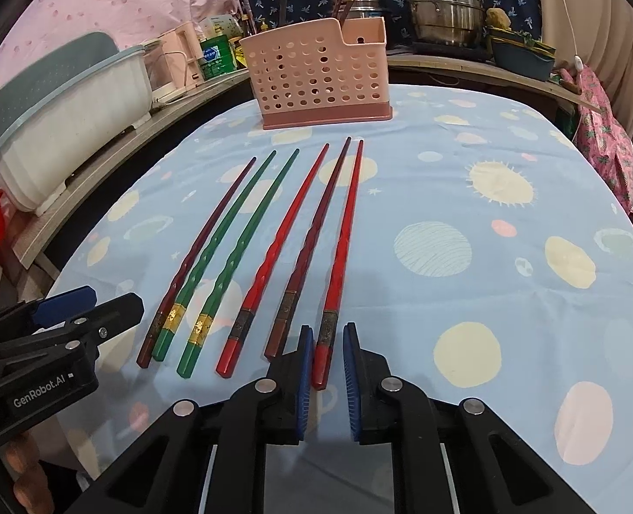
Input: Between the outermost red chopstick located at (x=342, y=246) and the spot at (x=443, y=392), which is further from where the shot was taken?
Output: The outermost red chopstick located at (x=342, y=246).
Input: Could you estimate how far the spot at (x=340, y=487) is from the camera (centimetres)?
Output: 7.9 centimeters.
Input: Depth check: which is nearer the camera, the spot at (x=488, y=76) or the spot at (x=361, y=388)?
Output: The spot at (x=361, y=388).
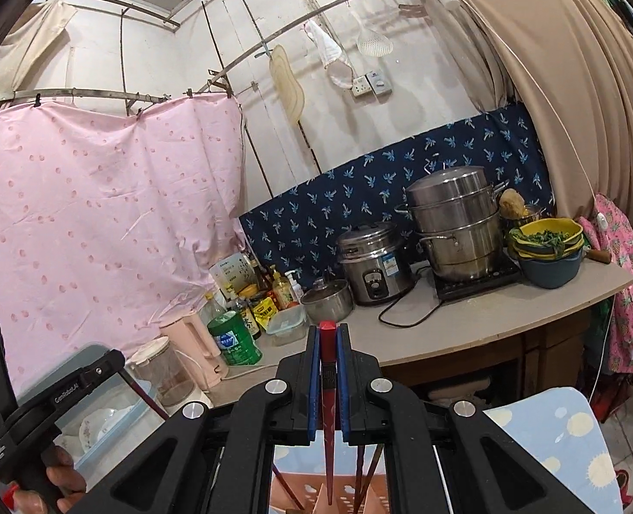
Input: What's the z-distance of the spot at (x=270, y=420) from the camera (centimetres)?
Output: 6.4 centimeters.
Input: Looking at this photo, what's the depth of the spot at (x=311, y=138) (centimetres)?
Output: 120.0 centimeters.
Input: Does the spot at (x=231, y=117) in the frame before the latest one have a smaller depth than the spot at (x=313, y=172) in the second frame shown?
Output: Yes.
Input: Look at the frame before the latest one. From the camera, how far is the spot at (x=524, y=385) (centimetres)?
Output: 8.6 centimeters.
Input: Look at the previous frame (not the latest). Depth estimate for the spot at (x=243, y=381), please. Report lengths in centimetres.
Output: 12.1 centimeters.
